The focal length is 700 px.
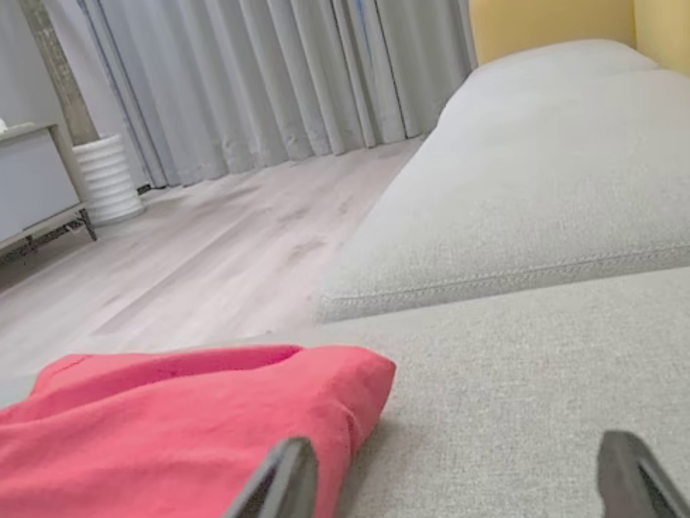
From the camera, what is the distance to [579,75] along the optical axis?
5.289ft

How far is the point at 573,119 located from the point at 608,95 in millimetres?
197

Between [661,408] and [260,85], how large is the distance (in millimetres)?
3852

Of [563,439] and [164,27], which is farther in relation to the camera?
[164,27]

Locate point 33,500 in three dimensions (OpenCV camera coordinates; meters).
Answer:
(-0.118, 0.091, 0.267)

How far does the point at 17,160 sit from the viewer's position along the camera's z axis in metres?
2.924

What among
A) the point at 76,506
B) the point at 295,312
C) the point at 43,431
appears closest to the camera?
the point at 76,506

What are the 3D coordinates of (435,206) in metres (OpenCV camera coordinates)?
(0.099, -0.056, 0.778)

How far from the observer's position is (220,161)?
163.63 inches

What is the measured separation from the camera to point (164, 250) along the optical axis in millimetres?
2690

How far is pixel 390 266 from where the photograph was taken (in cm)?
68.3

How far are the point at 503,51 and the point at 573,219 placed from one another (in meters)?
2.265

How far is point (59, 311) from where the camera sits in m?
2.266

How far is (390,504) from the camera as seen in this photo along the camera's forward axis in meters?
0.257

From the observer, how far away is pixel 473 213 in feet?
2.370

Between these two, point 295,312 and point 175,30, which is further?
point 175,30

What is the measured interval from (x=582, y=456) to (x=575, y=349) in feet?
0.316

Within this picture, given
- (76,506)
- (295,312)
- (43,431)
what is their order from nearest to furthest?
1. (76,506)
2. (43,431)
3. (295,312)

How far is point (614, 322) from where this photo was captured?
1.188 feet

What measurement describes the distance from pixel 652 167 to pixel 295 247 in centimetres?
162.9

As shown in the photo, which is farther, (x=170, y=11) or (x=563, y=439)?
(x=170, y=11)

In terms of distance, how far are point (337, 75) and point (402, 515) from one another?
3.726 meters

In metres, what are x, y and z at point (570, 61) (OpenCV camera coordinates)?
(0.616, -0.534, 1.956)
